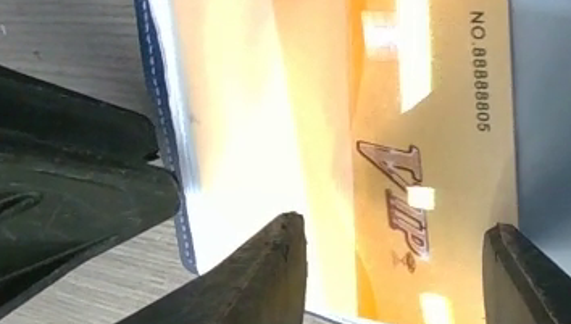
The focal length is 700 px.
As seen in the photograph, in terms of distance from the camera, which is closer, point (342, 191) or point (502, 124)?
point (502, 124)

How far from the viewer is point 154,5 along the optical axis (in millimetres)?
184

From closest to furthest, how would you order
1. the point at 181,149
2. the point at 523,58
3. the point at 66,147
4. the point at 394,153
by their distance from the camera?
the point at 523,58 < the point at 394,153 < the point at 66,147 < the point at 181,149

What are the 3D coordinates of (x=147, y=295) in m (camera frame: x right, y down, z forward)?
(-0.046, 0.046, 0.253)

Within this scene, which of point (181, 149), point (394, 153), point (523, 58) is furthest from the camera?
point (181, 149)

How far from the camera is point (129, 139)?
201 millimetres

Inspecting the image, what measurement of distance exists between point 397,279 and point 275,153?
4.4 cm

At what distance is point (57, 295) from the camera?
0.29 metres

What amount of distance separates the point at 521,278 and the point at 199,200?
11.6 centimetres

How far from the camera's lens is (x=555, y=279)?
4.00 inches

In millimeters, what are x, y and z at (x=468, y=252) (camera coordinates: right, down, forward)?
(42, 21, 154)

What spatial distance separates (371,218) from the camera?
0.17 m

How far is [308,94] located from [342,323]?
0.06 meters

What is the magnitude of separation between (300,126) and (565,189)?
2.52 inches

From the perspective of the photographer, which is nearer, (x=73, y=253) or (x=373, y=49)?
(x=373, y=49)

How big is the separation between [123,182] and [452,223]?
0.08 meters

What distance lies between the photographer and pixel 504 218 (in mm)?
147

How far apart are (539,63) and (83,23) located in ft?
0.45

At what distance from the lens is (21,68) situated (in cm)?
23.8

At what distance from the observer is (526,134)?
13.7 cm

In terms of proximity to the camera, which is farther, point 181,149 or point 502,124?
point 181,149

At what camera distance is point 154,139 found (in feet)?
0.68

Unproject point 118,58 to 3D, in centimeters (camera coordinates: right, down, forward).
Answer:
(-4.7, -3.0, 21.0)
